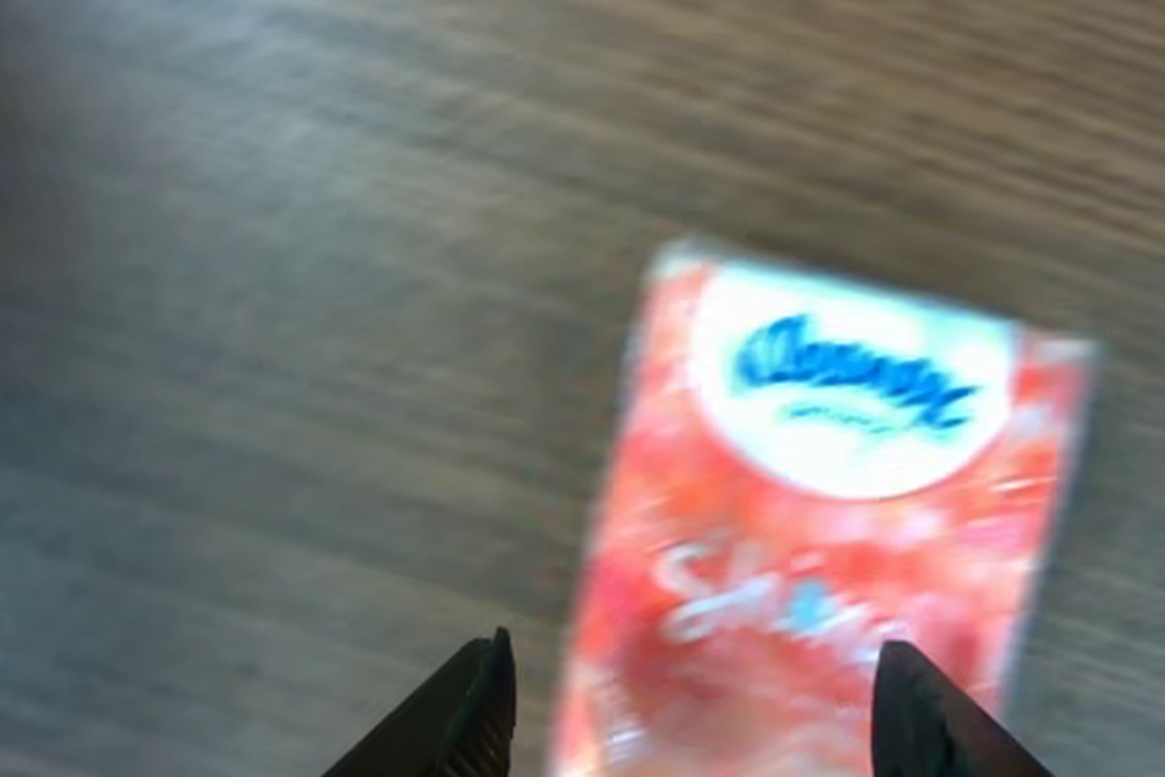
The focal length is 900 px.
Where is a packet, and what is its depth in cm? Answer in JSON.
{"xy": [847, 439], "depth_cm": 10.8}
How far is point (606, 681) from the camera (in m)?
0.114
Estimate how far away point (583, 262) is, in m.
0.134
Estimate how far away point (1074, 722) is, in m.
0.138
